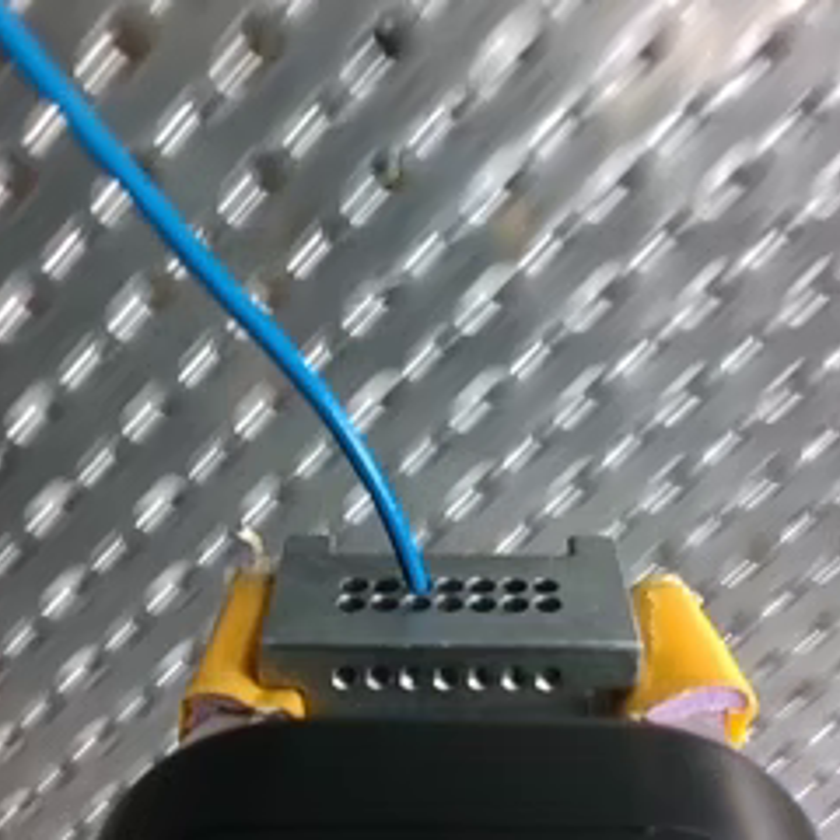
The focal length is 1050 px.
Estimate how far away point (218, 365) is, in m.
0.19
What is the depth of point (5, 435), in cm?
19.1
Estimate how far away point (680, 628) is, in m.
0.12
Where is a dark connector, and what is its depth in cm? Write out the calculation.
Position in the image: (446, 614)
Endpoints: (260, 626), (635, 626)
Size in the image = 635 - 260 = 375 px
Actual size ≈ 4.2 cm
Depth = focal length × actual size / size in the image = 1050 × 4.2 / 375 = 11.8 cm
